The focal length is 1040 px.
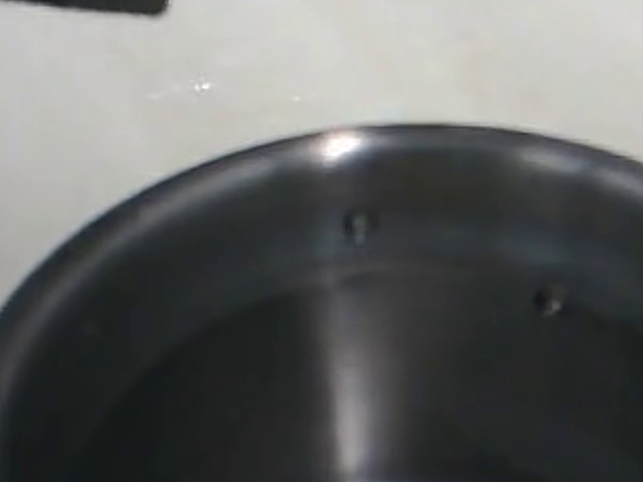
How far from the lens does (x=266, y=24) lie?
1.218ft

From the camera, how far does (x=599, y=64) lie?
333mm

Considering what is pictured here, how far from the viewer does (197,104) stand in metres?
0.332

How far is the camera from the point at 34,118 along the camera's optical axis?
331 mm

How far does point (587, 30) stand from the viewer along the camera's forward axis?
348mm

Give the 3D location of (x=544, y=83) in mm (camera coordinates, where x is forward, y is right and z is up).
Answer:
(326, 71, 50)

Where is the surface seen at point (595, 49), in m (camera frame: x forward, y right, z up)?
(0.338, 0.090, 0.063)

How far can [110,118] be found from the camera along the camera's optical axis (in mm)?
328

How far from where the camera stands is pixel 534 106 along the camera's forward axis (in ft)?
1.037

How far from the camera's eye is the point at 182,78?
345 mm

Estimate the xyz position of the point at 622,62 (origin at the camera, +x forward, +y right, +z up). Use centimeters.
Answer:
(33.4, 9.8, 5.8)

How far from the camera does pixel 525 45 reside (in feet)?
1.124
